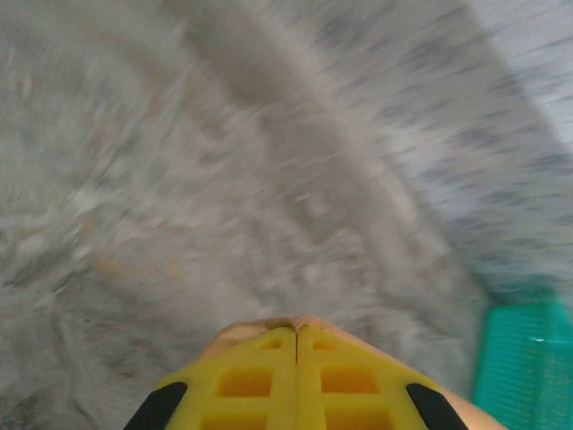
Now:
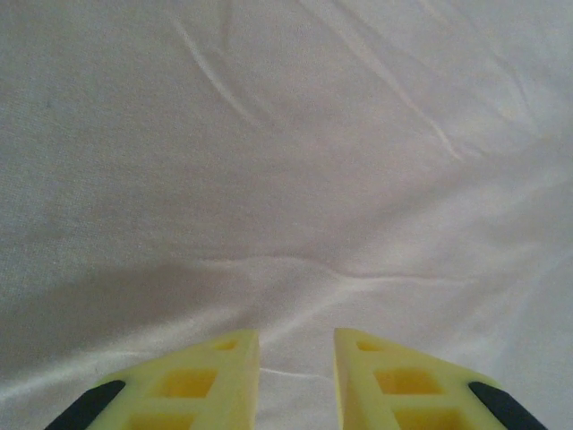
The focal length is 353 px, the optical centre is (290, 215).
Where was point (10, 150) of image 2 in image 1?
out of view
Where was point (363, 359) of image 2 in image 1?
on the gripper
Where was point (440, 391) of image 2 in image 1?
on the gripper
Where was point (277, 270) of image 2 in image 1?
out of view
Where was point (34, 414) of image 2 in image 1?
out of view
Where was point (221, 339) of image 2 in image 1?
on the gripper
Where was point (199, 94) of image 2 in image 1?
out of view
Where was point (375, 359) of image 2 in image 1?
on the gripper
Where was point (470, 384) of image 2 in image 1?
on the gripper
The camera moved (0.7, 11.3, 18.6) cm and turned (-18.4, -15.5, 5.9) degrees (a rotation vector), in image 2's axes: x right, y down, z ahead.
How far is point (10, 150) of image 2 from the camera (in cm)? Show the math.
In image 1: out of view, so can't triangulate
Depth ≈ 8.2 cm
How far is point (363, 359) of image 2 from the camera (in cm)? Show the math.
In image 1: it moves with the camera, so can't triangulate
Depth ≈ 7.2 cm
